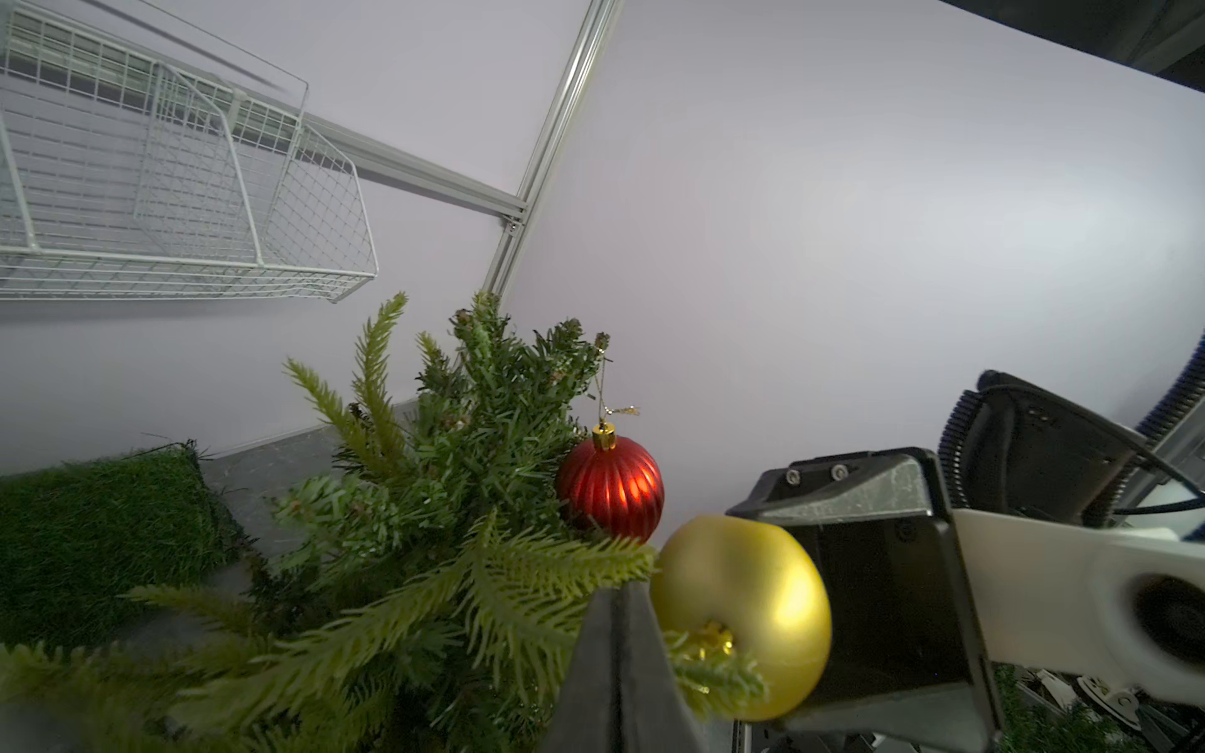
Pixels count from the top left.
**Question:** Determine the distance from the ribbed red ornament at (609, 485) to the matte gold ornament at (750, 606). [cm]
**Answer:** ~10 centimeters

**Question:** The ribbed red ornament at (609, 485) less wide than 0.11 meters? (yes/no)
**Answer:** yes

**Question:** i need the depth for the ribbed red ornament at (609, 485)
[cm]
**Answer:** 20 centimeters.

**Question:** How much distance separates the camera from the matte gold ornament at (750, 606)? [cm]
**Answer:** It's about 11 centimeters away.

